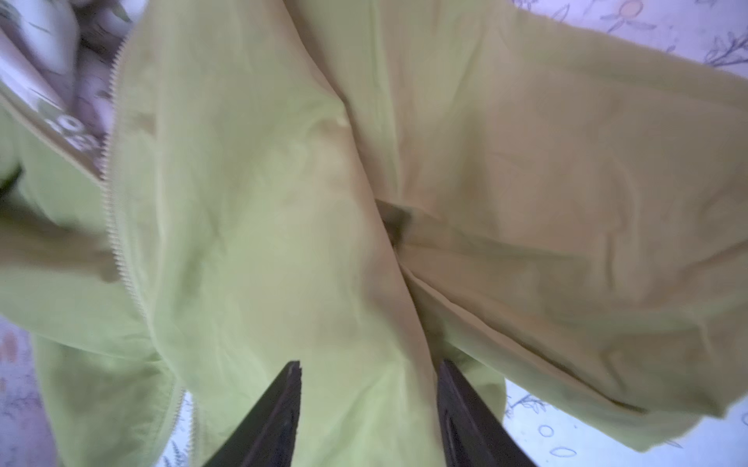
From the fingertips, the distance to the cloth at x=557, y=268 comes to 11 cm.
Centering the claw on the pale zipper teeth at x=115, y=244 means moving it 16 cm to the left and 1 cm up.
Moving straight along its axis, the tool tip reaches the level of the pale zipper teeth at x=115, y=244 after 8 cm.
